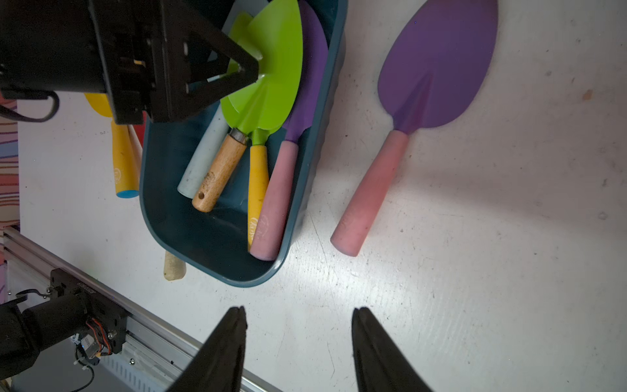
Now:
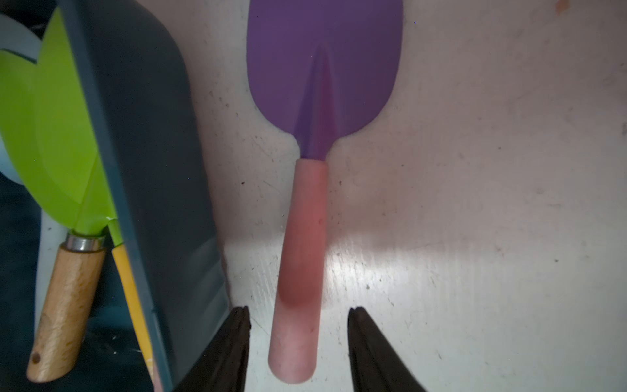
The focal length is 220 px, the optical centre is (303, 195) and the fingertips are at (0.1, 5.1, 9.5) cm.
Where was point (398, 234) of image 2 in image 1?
[436, 201]
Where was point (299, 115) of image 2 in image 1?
[402, 106]
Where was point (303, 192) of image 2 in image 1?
[389, 149]
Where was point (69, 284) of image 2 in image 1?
[227, 157]
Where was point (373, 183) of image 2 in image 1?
[431, 163]
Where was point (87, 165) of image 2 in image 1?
[249, 92]
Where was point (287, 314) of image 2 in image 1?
[356, 211]
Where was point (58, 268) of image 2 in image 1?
[224, 145]
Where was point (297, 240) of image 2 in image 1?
[375, 174]
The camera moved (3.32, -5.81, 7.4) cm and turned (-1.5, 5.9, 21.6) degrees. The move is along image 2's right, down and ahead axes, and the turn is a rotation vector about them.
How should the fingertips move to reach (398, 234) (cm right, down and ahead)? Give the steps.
In image 1: (436, 201)
Lens distortion: small
With the camera's turn undone = (436, 201) rotated by (1.5, -5.9, -21.6) degrees = (400, 152)
Shift in y = 152 − 234 = -82 px
Pixels from centre = 152 − 195 = -43 px
Depth = (focal length × move down − pixels from centre × move ahead) / shift = (220 × (-5.81) − (-43) × 7.4) / (-82) = (-1278.2 − (-318.2)) / (-82) = -960 / (-82) = 11.7 cm
Right of the camera ≈ 5.1 cm
Down from the camera ≈ 1.9 cm
From the fingertips = (right, down, depth) − fingertips = (5.1, 1.9, 11.7) − (0.1, 5.1, 9.5) = (5.0, -3.2, 2.2) cm
Is that point where the fingertips would close? no
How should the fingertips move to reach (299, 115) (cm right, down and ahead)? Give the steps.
In image 1: (402, 106)
Lens distortion: small, but non-square pixels can throw off triangulation
Depth ≈ 11.5 cm
Right of the camera ≈ -0.2 cm
Down from the camera ≈ -3.9 cm
From the fingertips = (right, down, depth) − fingertips = (-0.2, -3.9, 11.5) − (0.1, 5.1, 9.5) = (-0.3, -9.0, 2.0) cm
Is that point where the fingertips would close? no
